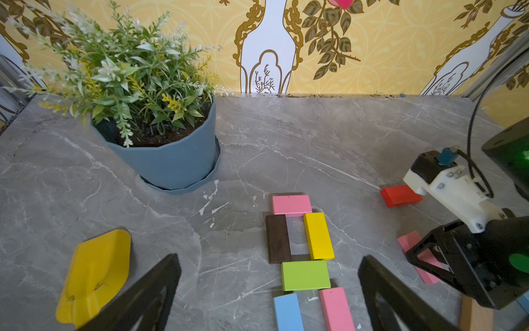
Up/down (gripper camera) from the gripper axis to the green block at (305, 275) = down
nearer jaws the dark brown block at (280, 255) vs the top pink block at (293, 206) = the dark brown block
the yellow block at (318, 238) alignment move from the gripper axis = 7 cm to the right and 12 cm down
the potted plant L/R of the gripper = left
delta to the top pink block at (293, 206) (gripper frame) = 4 cm to the right, 10 cm down and 16 cm forward
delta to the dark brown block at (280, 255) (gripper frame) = 2 cm to the right, 13 cm down and 10 cm forward
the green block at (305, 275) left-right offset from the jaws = 5 cm to the right
